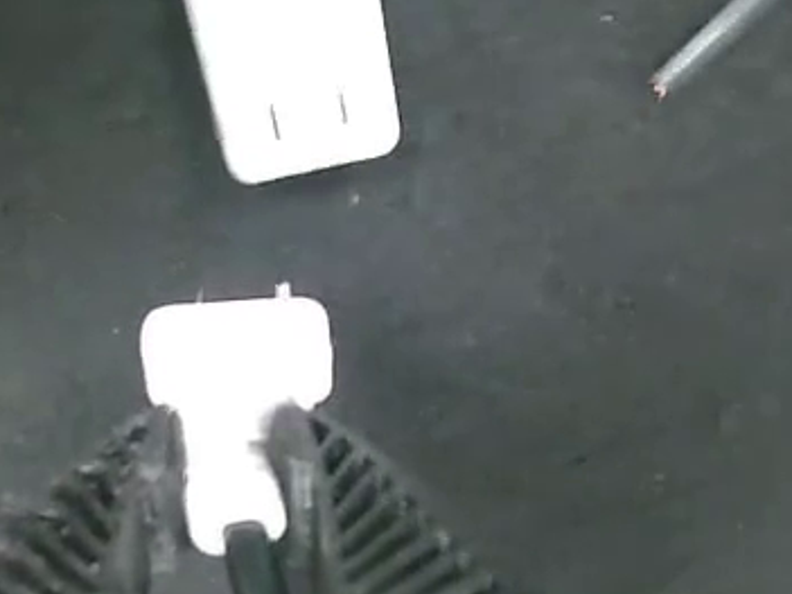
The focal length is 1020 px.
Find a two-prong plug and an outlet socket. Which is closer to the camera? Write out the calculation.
Two-prong plug: pixel (238, 362), depth ≈ 14.0 cm
Outlet socket: pixel (285, 32), depth ≈ 16.8 cm
Depths: 14.0 < 16.8
Closer: two-prong plug
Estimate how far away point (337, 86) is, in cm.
17.1
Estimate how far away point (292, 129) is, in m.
0.173
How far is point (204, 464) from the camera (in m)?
0.134
